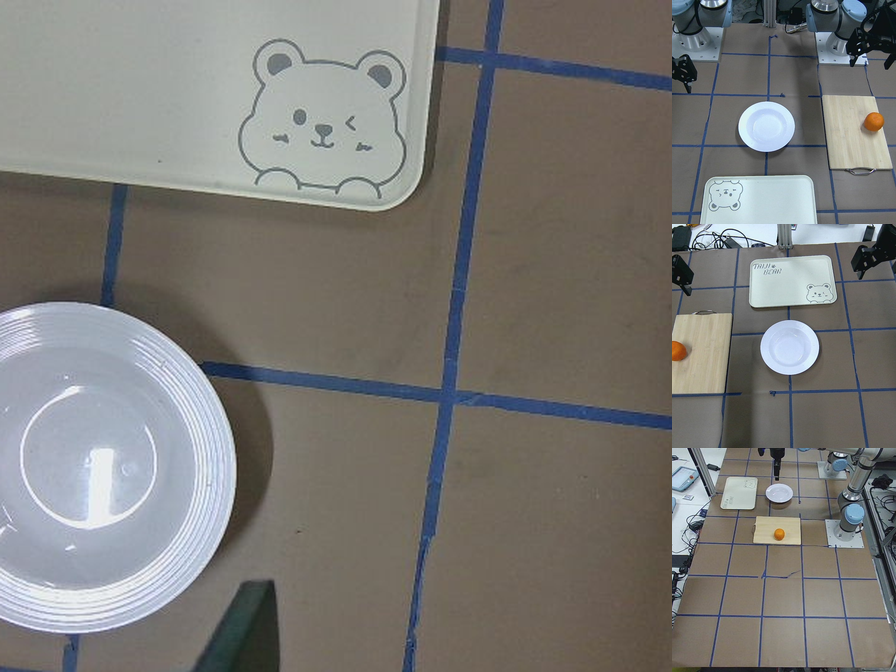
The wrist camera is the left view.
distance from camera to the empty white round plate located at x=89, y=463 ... 476 millimeters
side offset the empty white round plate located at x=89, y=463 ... 252 millimeters to the left
